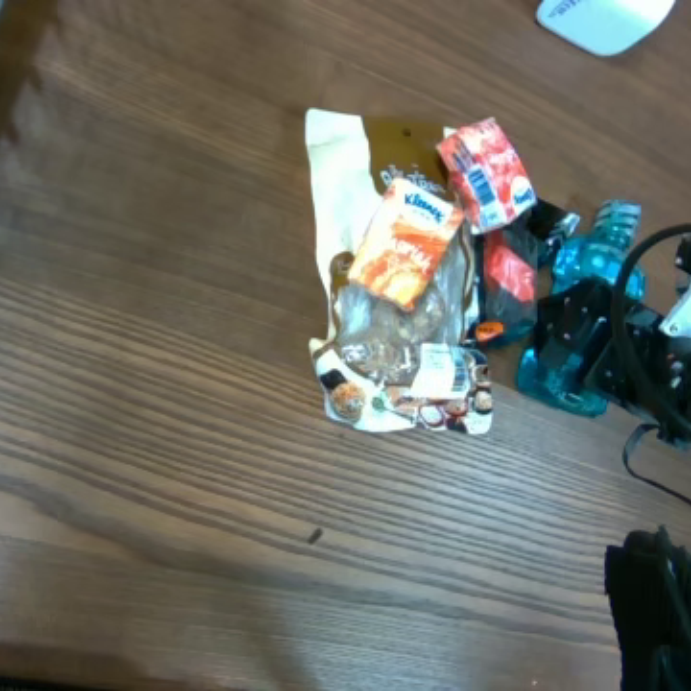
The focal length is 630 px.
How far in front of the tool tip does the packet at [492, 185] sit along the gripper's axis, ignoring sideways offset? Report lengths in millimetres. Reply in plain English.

It's 366 mm.

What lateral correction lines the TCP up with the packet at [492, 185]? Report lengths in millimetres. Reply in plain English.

Just about 129 mm right.

